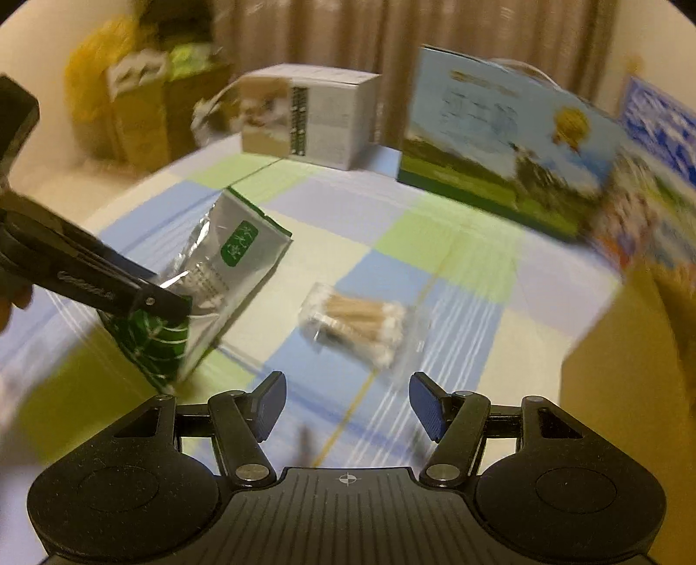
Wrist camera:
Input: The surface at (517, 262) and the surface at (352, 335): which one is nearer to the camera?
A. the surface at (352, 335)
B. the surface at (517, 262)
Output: A
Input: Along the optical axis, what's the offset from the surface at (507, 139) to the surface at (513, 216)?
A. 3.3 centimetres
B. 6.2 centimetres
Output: B
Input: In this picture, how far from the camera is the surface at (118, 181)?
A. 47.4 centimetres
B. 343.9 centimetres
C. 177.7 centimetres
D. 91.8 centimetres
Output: D
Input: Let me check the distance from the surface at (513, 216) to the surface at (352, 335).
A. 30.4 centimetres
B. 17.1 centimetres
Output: A
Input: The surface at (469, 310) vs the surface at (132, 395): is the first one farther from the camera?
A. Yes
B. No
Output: A
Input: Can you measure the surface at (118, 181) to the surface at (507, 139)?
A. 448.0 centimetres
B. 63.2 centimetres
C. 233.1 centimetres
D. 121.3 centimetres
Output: D
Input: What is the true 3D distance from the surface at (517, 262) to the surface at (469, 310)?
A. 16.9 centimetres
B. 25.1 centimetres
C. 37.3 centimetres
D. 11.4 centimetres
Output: D
